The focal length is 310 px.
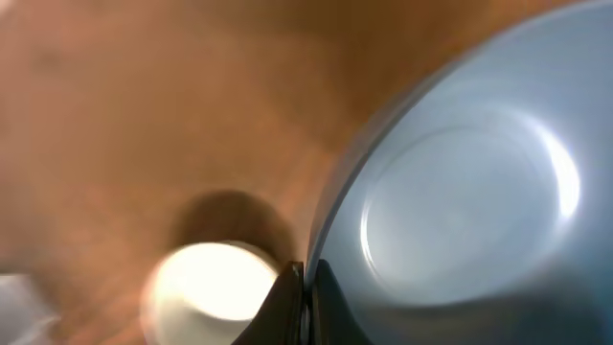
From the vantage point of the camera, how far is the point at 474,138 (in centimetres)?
12.8

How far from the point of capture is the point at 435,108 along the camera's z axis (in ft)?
0.393

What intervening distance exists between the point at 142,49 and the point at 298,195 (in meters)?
0.202

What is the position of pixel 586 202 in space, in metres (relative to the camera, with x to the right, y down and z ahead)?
(0.123, 0.014, 0.133)

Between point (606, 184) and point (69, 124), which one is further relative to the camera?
point (69, 124)

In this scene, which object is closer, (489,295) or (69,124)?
(489,295)

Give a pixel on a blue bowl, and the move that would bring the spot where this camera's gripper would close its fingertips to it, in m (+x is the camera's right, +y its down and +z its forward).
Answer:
[460, 200], offset (0.069, -0.022, 0.040)

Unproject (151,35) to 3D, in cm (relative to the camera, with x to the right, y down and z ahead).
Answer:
(-14.3, -12.7, 29.0)

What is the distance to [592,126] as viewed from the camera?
0.123 m

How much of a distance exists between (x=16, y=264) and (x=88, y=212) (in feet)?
0.342

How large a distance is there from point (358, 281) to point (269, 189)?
16.5 centimetres

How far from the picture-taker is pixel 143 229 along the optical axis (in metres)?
0.305

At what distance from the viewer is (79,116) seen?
304 mm

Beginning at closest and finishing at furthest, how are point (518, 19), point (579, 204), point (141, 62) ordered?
1. point (579, 204)
2. point (518, 19)
3. point (141, 62)

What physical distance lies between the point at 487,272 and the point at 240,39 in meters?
0.258

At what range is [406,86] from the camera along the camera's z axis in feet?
0.872

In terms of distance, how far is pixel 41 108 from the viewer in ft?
1.013

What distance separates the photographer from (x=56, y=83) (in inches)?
11.99
